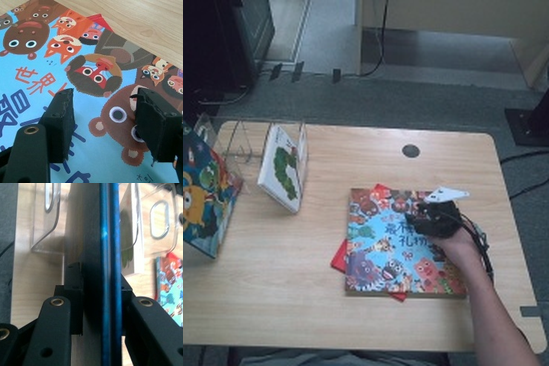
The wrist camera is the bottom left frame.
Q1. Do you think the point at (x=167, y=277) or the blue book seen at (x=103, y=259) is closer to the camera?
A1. The blue book seen at (x=103, y=259)

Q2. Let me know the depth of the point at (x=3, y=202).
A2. 881 mm

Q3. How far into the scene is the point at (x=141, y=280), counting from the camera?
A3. 478 mm

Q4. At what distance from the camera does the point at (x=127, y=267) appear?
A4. 337 mm

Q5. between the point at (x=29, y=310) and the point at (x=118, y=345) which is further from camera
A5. The point at (x=29, y=310)

